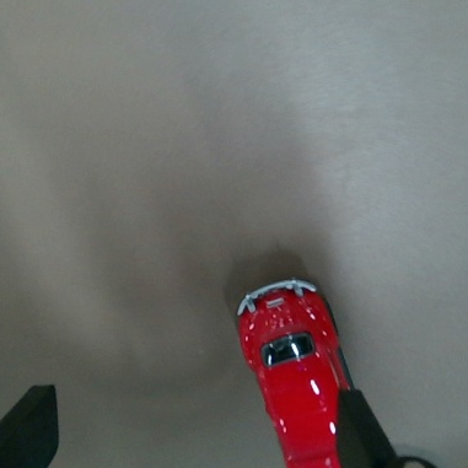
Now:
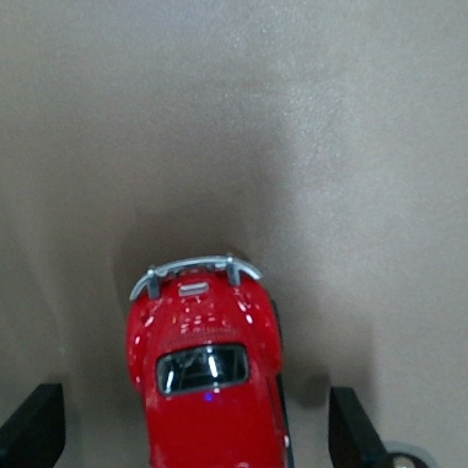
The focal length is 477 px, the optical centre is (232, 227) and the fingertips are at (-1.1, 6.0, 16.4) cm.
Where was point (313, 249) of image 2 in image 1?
[352, 262]
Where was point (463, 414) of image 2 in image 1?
out of view
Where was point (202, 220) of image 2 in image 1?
[276, 254]
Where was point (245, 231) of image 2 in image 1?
[305, 257]
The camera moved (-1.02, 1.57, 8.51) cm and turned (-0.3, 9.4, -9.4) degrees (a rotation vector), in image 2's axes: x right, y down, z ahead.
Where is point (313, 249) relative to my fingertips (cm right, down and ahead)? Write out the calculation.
Match in image 1: (352, 262)
Lens distortion: small
With the camera's turn undone = (352, 262) rotated by (0.3, -9.4, 9.4) degrees = (265, 271)
Disparity in x = 265 - 313 = -48 px
Pixels from centre = 265 - 232 = 33 px
Depth = (focal length × move right - pixels from centre × move ahead) / disparity = (477 × (-1.02) - 33 × 8.51) / (-48) = (-486.54 - 280.83) / (-48) = -767.37 / (-48) = 16.0 cm
Right of the camera = (x - centre x) × depth / focal length = (313 - 232) × 16.0 / 477 = 2.7 cm
Down from the camera = (y - centre y) × depth / focal length = (249 - 227) × 16.0 / 477 = 0.7 cm
Offset = (right, down, depth) - fingertips = (2.7, 0.7, 16.0) - (-1.1, 6.0, 16.4) = (3.8, -5.3, -0.4) cm
Would closing now pinch that exact spot? no
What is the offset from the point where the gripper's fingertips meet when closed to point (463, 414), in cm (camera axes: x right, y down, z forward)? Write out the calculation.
Match in image 1: out of view, so can't triangulate
Depth by eye ≈ 16.8 cm
Right of the camera = (x - centre x) × depth / focal length = (463 - 232) × 16.8 / 477 = 8.1 cm
Down from the camera = (y - centre y) × depth / focal length = (414 - 227) × 16.8 / 477 = 6.6 cm
Offset = (right, down, depth) - fingertips = (8.1, 6.6, 16.8) - (-1.1, 6.0, 16.4) = (9.2, 0.6, 0.4) cm
Would closing now pinch that exact spot? no
